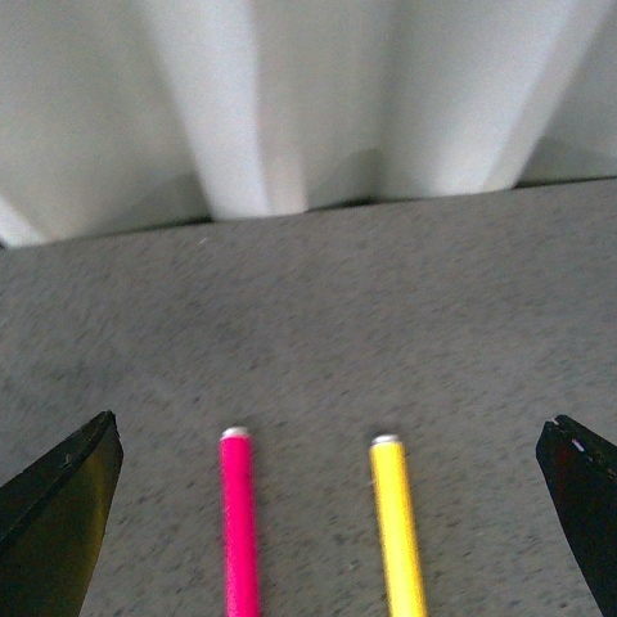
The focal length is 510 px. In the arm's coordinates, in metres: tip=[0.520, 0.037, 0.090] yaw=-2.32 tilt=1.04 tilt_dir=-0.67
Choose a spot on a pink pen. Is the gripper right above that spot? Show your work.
Pink pen: at (235, 442)
Where the gripper would land: (335, 537)
Error right in the image ≈ -0.051 m
Error up in the image ≈ 0.046 m
Image right, in the arm's axes = (cos(yaw), sin(yaw)) = (cos(-2.32), sin(-2.32)) = (-0.681, -0.732)
Image up, in the arm's axes = (-sin(yaw), cos(yaw)) = (0.732, -0.681)
Move = error right × image right + error up × image up = -0.051 × (-0.681, -0.732) + 0.046 × (0.732, -0.681) = (0.068, 0.006) m
New position = tip + move = (0.520, 0.037) + (0.068, 0.006) = (0.588, 0.043) m
Distance to move = √(0.068² + 0.006²) = 0.068 m
Lined up (within 0.02 m)? 0.068 ≥ 0.02, so no
